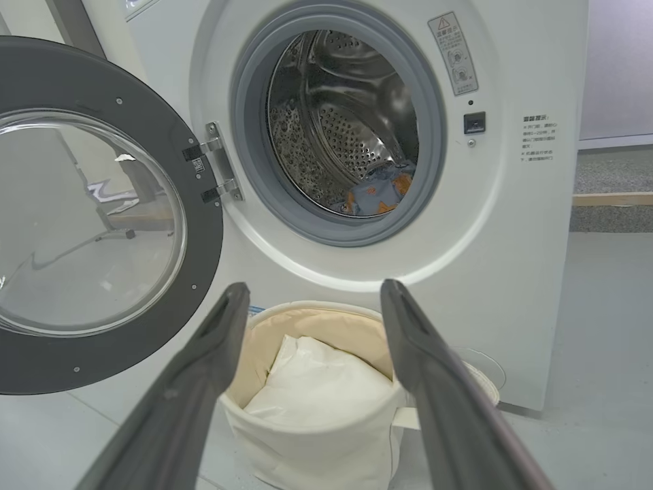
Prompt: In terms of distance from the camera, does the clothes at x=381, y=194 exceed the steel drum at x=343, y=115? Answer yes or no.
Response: no

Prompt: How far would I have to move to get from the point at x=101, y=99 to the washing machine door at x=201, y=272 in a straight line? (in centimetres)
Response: 29.9 centimetres

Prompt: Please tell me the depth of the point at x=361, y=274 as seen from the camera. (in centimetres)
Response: 58.6 centimetres

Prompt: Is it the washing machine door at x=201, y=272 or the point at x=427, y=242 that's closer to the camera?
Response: the point at x=427, y=242

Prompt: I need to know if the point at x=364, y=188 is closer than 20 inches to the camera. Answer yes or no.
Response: no

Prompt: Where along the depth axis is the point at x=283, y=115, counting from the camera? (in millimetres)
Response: 776 millimetres

